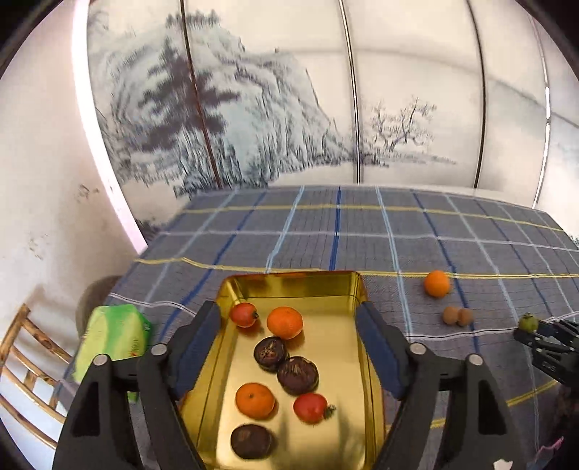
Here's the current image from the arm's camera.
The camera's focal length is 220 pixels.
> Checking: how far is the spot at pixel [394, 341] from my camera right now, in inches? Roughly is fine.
3 in
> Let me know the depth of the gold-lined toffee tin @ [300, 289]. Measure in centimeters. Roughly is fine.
29 cm
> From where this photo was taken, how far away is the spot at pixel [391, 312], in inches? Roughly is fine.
10 in
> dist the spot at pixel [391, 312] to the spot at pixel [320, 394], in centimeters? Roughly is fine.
14 cm
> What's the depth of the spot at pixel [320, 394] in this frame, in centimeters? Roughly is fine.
18 cm
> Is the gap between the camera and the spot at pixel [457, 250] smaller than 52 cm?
yes
